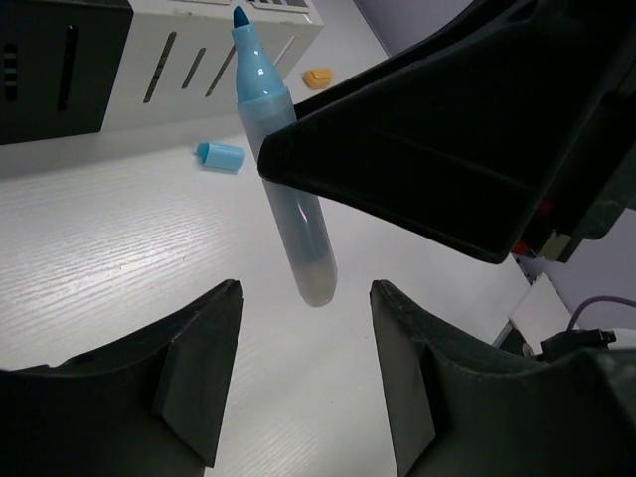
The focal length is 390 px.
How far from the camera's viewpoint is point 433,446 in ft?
0.233

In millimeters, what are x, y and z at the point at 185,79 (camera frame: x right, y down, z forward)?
(-113, -137, 323)

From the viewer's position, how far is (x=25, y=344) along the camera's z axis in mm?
241

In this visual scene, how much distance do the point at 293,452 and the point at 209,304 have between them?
25.0cm

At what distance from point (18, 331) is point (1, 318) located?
1.2 centimetres

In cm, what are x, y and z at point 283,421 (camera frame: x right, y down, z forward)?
(-3.1, 14.6, 31.7)

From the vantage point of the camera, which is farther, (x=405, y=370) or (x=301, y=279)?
(x=301, y=279)

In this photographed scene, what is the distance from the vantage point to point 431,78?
0.326 ft

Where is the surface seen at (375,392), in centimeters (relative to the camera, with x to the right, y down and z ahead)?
(5.3, 14.6, 38.3)

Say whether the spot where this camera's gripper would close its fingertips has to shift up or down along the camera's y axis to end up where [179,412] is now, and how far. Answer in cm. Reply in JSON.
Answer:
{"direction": "down", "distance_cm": 2.2}

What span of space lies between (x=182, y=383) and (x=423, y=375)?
5.4cm

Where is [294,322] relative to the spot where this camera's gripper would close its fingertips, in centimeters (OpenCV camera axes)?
(-1.9, 5.7, 21.2)

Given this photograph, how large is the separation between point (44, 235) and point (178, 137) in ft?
0.486

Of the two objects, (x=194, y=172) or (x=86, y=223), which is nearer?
(x=86, y=223)

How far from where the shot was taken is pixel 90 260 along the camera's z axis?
28.2 centimetres

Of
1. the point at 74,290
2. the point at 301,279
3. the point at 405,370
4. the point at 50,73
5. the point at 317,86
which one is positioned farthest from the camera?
the point at 317,86

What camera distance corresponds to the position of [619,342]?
0.383 m

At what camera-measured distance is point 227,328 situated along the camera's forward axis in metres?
0.129

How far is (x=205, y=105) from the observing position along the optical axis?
37.5cm

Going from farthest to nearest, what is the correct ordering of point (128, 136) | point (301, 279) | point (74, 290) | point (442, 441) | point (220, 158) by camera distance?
point (220, 158) → point (128, 136) → point (74, 290) → point (301, 279) → point (442, 441)

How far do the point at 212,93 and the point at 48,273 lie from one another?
0.679 feet

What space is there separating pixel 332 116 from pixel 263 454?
0.279 meters

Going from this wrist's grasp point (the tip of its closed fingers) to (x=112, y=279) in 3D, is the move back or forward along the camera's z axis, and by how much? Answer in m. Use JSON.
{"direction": "forward", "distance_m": 0.135}

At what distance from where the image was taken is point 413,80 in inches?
3.96

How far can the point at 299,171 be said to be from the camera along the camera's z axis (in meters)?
0.114

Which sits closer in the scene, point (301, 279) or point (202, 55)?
point (301, 279)

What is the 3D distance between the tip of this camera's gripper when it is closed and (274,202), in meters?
0.038
